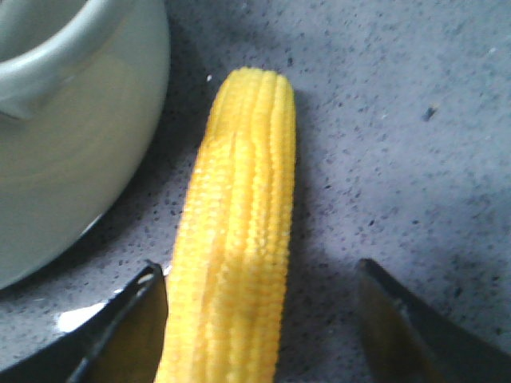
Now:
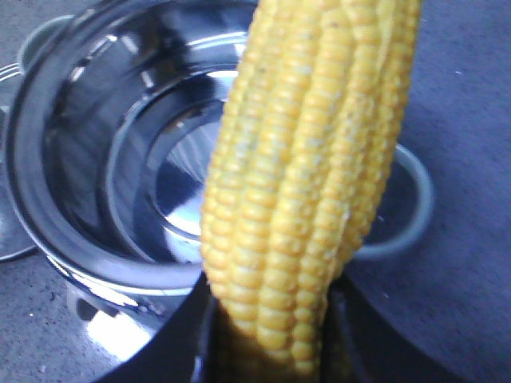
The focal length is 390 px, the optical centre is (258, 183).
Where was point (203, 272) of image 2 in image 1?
moved
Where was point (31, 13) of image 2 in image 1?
out of view
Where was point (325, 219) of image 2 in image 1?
moved
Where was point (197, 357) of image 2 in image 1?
on the gripper
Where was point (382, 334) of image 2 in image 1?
on the gripper
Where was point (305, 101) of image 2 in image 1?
moved
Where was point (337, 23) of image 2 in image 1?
moved
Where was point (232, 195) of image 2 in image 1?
moved
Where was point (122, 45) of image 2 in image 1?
out of view
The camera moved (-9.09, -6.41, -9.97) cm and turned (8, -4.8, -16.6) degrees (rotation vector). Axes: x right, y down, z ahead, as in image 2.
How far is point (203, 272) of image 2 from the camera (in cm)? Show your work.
In image 1: it moved, so can't triangulate
Estimated depth ≈ 9.7 cm
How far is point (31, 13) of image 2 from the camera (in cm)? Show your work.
In image 1: out of view, so can't triangulate
Estimated depth ≈ 51.4 cm
